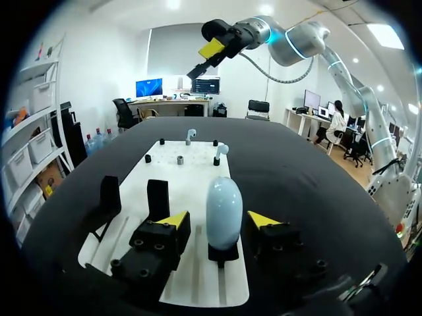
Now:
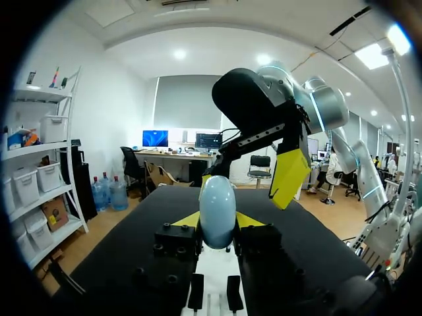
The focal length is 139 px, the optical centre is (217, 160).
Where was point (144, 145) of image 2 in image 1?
[137, 95]
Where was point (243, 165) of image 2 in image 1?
[241, 109]
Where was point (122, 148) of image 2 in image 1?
[114, 101]
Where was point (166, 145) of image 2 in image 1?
[160, 92]
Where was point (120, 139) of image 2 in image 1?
[113, 94]
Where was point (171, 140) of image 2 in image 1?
[165, 88]
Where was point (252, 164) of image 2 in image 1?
[250, 108]
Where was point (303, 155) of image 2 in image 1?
moved
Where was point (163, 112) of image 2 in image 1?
[157, 62]
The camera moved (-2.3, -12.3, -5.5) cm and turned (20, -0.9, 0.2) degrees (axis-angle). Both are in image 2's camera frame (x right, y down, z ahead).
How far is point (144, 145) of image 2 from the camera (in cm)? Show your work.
Same point in image 1: (137, 95)
Lens distortion: too large to triangulate
Estimated depth ~ 261.9 cm
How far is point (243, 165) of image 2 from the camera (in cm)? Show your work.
Same point in image 1: (241, 109)
Lens distortion: small
With the camera's turn undone = (241, 109) rotated by (-20, 0.9, -0.2) degrees = (242, 159)
Shift in y = 159 - 165 = -6 px, too small to triangulate
Estimated depth ~ 284.1 cm
